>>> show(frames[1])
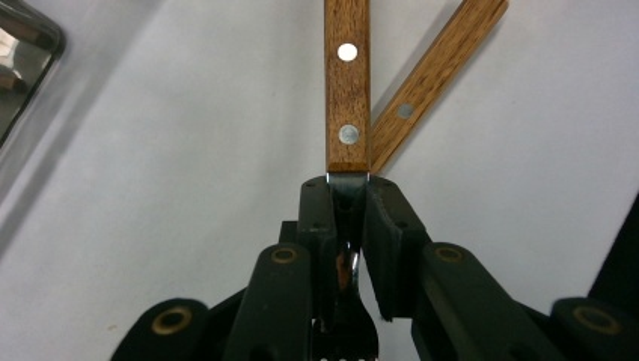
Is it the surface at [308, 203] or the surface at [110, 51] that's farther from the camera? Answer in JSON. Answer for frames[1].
{"value": "surface at [110, 51]"}

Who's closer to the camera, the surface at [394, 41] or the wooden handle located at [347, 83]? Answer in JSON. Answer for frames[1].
{"value": "wooden handle located at [347, 83]"}

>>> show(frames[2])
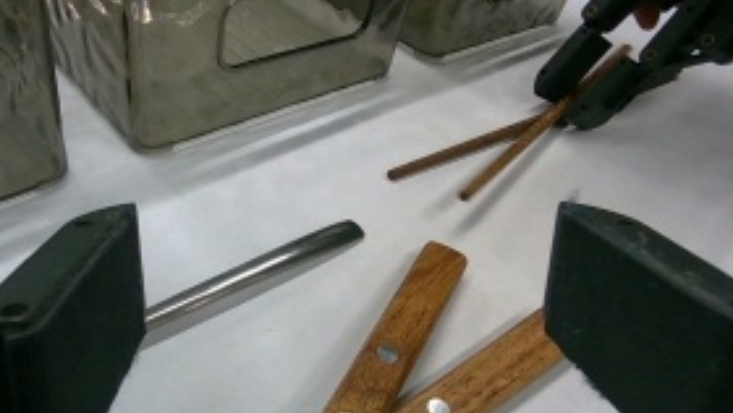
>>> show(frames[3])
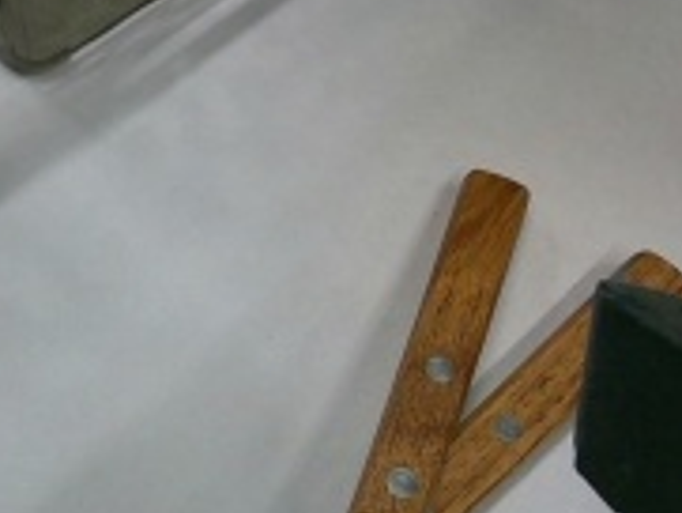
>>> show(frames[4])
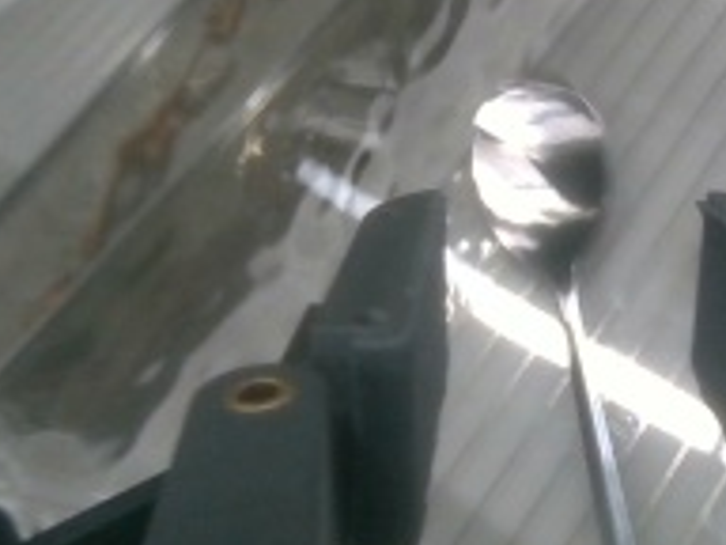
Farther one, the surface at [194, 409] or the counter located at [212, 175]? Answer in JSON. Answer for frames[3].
{"value": "counter located at [212, 175]"}

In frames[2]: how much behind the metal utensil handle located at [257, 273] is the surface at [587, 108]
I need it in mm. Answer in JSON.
{"value_mm": 107}

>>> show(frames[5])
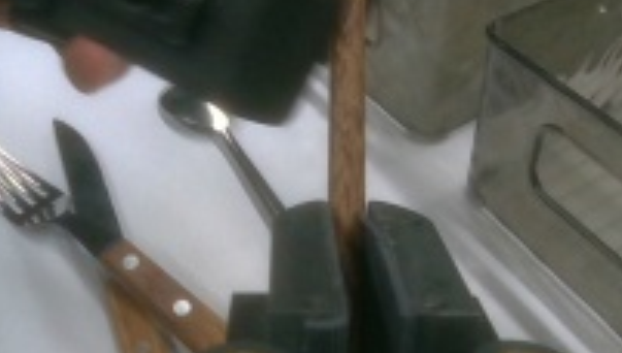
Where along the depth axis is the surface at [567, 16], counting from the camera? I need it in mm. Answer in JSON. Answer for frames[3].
{"value_mm": 256}

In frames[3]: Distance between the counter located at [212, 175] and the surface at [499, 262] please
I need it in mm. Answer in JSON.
{"value_mm": 72}

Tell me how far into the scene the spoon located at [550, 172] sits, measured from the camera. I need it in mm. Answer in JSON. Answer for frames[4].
{"value_mm": 196}

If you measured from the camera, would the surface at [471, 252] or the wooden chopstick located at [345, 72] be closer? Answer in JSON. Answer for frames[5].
{"value": "wooden chopstick located at [345, 72]"}

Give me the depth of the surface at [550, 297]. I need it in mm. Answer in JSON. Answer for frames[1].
{"value_mm": 127}

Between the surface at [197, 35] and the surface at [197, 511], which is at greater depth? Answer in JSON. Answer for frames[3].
{"value": "surface at [197, 35]"}

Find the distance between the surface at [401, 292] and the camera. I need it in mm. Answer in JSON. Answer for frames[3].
{"value_mm": 199}

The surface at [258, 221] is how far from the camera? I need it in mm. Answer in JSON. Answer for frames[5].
{"value_mm": 275}

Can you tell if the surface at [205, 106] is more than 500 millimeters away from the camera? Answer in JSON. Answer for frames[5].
{"value": false}

